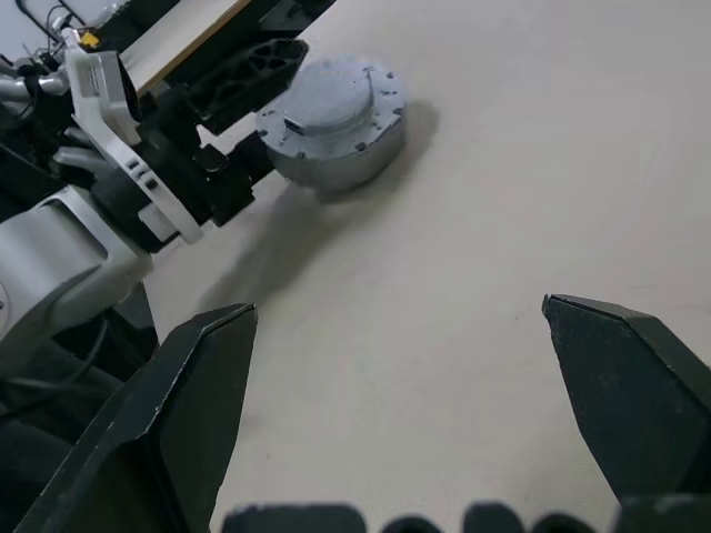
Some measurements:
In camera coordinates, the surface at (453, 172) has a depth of 24.8 centimeters.
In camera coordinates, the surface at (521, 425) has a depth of 14.6 centimeters.
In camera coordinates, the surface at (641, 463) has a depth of 6.9 centimeters.
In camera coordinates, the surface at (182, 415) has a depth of 6.4 centimeters.
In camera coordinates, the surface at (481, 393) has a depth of 16.2 centimeters.
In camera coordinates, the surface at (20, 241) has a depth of 20.1 centimeters.
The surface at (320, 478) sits 17.3 centimeters from the camera.
